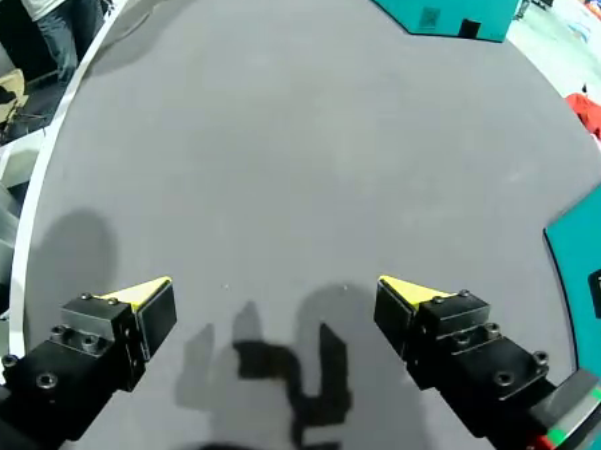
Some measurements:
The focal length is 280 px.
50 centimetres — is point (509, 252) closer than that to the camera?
yes
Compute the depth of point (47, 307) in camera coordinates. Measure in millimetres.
The camera sees point (47, 307) at a depth of 204 millimetres.
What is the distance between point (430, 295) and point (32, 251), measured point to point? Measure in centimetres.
The actual distance between point (430, 295) and point (32, 251) is close to 38.6 centimetres.
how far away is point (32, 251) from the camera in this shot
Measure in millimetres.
The distance between the lens and point (32, 251) is 226 millimetres.
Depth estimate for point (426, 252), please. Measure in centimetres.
Point (426, 252) lies at roughly 24.7 centimetres from the camera.
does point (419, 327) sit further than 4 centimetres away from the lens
yes
